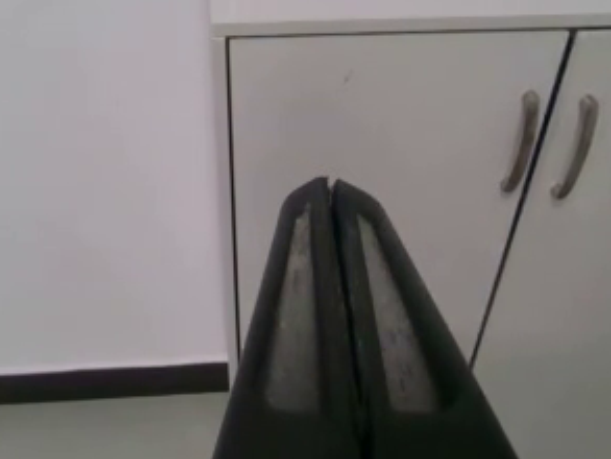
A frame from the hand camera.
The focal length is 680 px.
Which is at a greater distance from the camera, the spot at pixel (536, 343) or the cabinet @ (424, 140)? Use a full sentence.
Of the spot at pixel (536, 343) and the cabinet @ (424, 140), the one with the larger depth is the spot at pixel (536, 343).
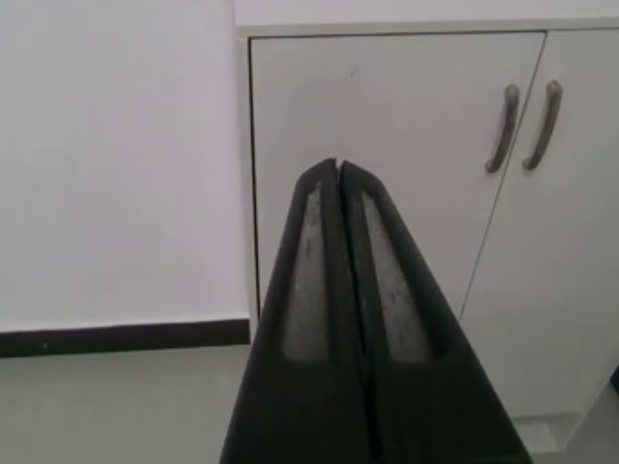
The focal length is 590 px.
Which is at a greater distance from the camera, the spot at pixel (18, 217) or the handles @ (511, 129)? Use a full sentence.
Of the spot at pixel (18, 217) and the handles @ (511, 129), the one with the larger depth is the spot at pixel (18, 217).
